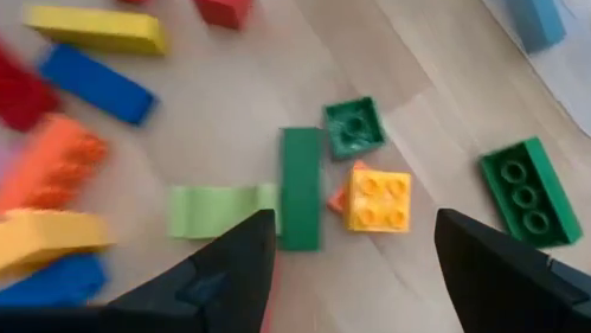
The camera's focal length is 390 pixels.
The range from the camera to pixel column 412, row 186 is 24.5 cm.
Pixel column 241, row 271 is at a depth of 7.2 cm.
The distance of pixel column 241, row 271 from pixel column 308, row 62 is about 21.1 cm.
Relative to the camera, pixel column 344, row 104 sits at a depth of 23.3 cm.
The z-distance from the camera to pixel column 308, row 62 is 26.2 cm.
